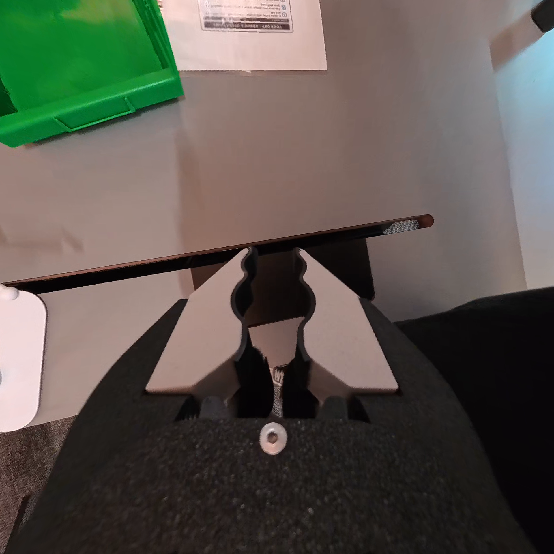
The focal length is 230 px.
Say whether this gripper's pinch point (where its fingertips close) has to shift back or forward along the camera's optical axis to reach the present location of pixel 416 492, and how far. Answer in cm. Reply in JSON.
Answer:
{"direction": "back", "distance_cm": 11.0}

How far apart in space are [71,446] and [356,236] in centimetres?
37.0

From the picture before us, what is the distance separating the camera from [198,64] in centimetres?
31.4

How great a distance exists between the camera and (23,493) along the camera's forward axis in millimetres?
970

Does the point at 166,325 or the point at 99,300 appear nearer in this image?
the point at 166,325

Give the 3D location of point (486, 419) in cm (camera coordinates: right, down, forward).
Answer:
(14.7, 10.0, 16.3)

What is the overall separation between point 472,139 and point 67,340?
2.165ft

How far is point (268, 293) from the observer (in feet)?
1.08

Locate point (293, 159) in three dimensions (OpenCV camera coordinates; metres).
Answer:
(0.023, -0.169, 0.334)

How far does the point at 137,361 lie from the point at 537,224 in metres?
0.65

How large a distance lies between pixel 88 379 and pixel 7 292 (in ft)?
0.46

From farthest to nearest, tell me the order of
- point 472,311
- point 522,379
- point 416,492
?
point 472,311
point 522,379
point 416,492

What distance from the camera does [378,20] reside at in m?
0.35

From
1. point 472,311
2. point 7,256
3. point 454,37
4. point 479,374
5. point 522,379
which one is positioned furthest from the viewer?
point 454,37

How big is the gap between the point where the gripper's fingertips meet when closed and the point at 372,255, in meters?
0.25

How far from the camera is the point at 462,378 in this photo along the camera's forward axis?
0.635ft

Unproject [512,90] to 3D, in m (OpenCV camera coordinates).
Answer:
(0.429, -0.339, 0.423)

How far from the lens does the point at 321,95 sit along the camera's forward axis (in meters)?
0.34

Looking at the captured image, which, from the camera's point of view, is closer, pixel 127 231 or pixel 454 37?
pixel 127 231

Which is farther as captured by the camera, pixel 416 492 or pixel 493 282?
pixel 493 282

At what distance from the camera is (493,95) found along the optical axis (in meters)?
0.38

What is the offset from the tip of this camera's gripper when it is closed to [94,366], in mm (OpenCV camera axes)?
(-233, 128, 144)

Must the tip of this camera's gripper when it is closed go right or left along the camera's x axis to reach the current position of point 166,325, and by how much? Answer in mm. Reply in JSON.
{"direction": "left", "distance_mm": 39}

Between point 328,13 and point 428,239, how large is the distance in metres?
0.37

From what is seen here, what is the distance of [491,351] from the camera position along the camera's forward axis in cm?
19.1

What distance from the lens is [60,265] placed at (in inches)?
11.44

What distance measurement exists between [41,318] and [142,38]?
38.0 cm
